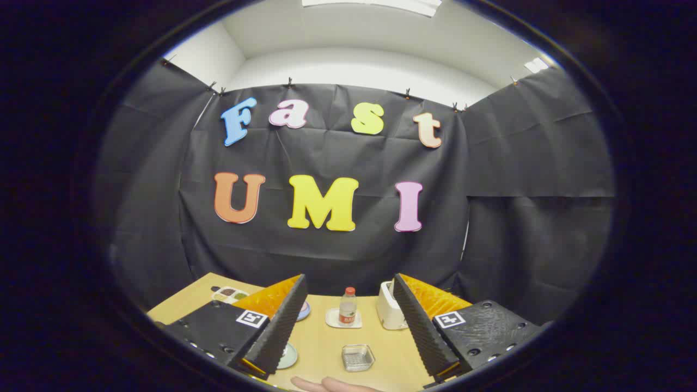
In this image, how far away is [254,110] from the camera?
0.87 m

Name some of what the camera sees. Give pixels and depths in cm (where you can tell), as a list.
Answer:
- small tray [229, 294]: 52.7 cm
- white coaster [332, 319]: 53.0 cm
- white toaster [390, 313]: 44.9 cm
- table [321, 348]
- glass container [358, 357]
- plate [287, 356]

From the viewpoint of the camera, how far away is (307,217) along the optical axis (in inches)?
34.01

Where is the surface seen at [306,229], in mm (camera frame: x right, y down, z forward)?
(-238, 173, 851)

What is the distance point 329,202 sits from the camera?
0.88 metres

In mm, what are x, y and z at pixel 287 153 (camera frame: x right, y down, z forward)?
(-360, -288, 875)

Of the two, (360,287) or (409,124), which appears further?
(409,124)

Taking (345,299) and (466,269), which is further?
(466,269)

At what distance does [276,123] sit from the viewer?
88.3 centimetres

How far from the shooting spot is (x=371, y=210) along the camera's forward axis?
893 millimetres

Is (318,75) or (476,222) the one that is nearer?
(476,222)

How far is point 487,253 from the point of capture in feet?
2.16

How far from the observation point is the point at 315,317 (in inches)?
21.31

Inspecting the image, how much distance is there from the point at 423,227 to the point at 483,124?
0.79m

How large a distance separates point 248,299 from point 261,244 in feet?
2.81

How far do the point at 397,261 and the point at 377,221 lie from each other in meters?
0.28

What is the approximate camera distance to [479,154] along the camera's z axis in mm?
783

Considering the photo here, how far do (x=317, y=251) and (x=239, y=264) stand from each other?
484 mm
